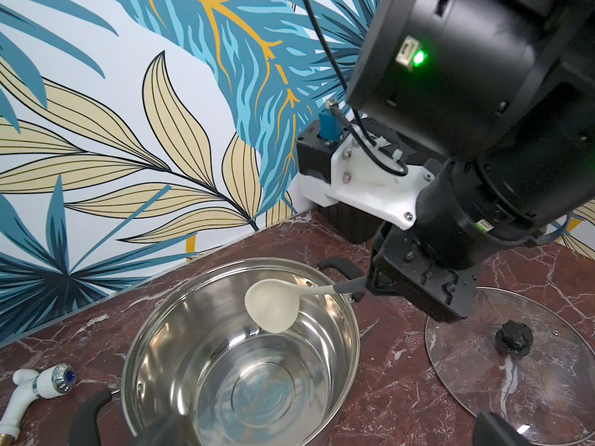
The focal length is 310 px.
[request] In the approach direction, what's the distance between the fingertips and the spoon located at (x=271, y=306)? A rough figure will do. Reply in plain English.
[reply] 28cm or so.
[request] Sideways adjustment for the spoon located at (x=271, y=306)? A rough figure will do. Reply in plain English.
[reply] About 8cm to the left.
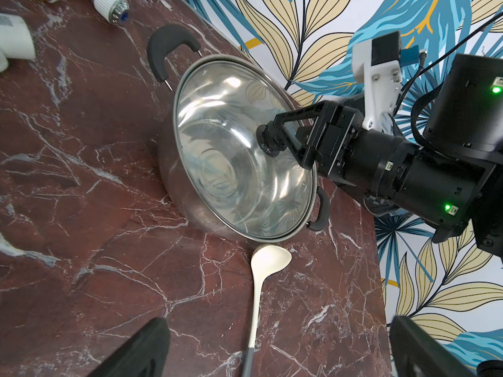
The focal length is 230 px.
[request] In the approach direction, what's the distance between the fingertips and the spoon located at (x=256, y=286)? A rough figure will do. Reply in plain English.
[reply] 23cm or so.
[request] Sideways adjustment for the spoon located at (x=256, y=286)? A rough figure will do. Reply in plain English.
[reply] About 4cm to the left.
